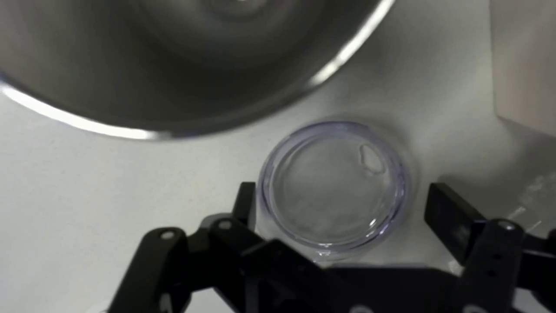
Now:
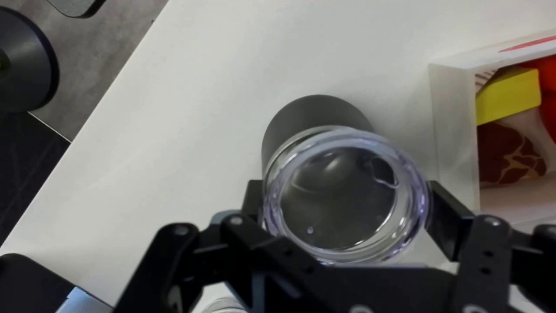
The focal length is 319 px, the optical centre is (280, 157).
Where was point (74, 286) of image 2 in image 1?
out of view
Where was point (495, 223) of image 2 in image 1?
on the gripper
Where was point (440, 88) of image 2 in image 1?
out of view
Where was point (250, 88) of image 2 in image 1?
out of view
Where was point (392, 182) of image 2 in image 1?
moved
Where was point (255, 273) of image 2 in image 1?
on the gripper
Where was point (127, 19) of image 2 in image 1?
out of view
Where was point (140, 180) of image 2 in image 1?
out of view
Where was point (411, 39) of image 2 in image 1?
out of view
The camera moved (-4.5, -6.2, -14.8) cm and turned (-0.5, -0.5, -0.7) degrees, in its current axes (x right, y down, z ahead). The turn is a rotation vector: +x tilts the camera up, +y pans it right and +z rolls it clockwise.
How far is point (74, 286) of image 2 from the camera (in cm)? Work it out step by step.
Match in image 1: out of view, so can't triangulate
Depth ~ 35.5 cm
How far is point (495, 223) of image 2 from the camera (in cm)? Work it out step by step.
Match in image 1: it moves with the camera, so can't triangulate
Depth ~ 11.6 cm
